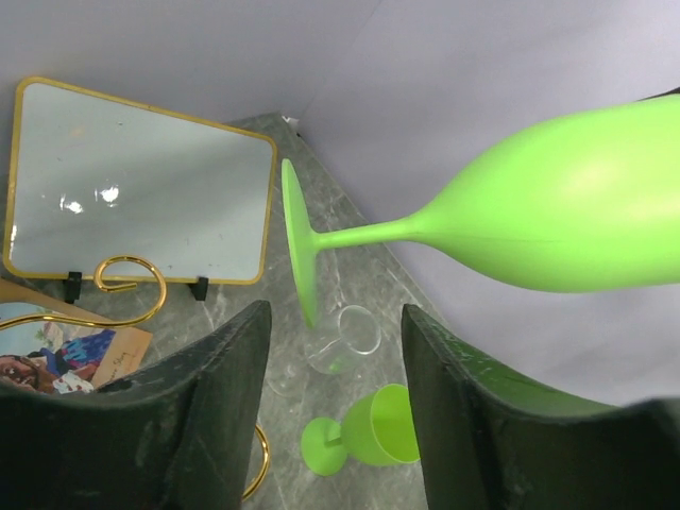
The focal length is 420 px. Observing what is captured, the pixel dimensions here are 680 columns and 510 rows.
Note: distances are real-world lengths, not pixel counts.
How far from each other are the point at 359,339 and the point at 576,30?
51.7 centimetres

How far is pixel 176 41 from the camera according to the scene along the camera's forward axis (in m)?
0.516

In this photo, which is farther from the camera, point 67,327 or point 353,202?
point 353,202

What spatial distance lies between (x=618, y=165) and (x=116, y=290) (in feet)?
1.703

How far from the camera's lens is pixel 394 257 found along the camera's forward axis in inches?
33.35

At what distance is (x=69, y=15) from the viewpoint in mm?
397

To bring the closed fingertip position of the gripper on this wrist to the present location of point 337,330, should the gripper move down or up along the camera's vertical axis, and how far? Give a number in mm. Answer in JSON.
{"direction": "down", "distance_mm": 60}

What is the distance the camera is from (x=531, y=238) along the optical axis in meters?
0.159

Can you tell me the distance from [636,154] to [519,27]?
0.570 m

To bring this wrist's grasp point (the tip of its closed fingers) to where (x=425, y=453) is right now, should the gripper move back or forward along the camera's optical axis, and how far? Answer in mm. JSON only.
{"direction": "back", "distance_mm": 39}

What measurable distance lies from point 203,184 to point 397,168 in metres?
0.409

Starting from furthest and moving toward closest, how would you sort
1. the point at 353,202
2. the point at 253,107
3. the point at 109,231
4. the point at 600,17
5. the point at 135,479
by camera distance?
the point at 353,202
the point at 253,107
the point at 600,17
the point at 109,231
the point at 135,479

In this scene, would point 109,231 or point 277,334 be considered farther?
point 277,334

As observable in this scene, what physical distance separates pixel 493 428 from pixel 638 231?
12.6 cm

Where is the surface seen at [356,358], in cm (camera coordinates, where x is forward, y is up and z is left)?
(46.1, -11.1, -1.9)

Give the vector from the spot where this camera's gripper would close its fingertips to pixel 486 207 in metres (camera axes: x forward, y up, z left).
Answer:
(0.015, 0.039, -0.057)

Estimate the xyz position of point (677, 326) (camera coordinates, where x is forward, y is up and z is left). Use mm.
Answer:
(639, -107, -526)

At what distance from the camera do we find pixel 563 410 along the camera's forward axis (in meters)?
0.060

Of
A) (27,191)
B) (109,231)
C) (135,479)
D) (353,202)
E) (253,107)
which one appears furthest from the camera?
(353,202)

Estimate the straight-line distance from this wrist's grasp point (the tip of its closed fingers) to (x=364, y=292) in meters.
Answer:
0.604

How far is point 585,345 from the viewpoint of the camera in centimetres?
73.7

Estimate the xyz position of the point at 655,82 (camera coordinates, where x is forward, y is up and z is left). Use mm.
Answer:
(543, 232, -417)

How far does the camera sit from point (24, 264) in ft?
1.440

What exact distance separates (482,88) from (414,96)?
4.75 inches

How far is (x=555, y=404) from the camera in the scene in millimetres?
66

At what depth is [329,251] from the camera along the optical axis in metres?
0.750

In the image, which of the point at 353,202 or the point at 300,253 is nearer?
the point at 300,253
